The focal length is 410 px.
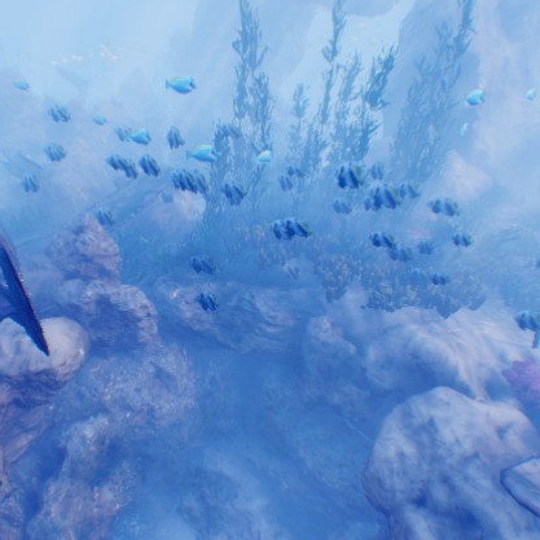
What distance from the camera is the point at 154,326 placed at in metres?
10.9

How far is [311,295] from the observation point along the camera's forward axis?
42.0ft

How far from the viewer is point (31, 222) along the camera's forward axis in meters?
14.3

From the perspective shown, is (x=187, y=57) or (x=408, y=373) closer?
(x=408, y=373)

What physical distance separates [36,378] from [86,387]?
2.47 metres

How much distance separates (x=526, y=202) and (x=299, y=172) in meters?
16.4

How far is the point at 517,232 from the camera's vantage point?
18.4 m

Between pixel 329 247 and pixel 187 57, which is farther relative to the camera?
pixel 187 57

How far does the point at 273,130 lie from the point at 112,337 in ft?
88.2

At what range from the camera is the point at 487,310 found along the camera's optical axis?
14.2 meters

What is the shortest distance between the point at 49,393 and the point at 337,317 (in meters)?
7.92

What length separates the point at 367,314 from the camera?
40.2ft

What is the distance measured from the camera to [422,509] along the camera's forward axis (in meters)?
7.95

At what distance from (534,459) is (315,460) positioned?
17.9 ft

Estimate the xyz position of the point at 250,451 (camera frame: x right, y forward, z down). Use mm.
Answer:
(-688, 13280, 6027)

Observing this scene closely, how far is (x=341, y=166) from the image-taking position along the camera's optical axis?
26.6ft

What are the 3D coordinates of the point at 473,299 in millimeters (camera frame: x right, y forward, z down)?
(6181, 13720, 1003)

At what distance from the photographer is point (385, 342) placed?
37.8 ft

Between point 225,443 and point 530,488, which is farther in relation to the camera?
point 225,443

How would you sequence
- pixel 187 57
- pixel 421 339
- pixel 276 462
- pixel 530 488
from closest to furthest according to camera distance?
pixel 530 488, pixel 421 339, pixel 276 462, pixel 187 57

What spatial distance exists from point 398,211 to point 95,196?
1210cm

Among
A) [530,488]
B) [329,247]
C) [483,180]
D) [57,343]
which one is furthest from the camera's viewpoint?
[483,180]

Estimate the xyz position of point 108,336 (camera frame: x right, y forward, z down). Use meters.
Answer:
(-4.00, 9.65, 1.64)
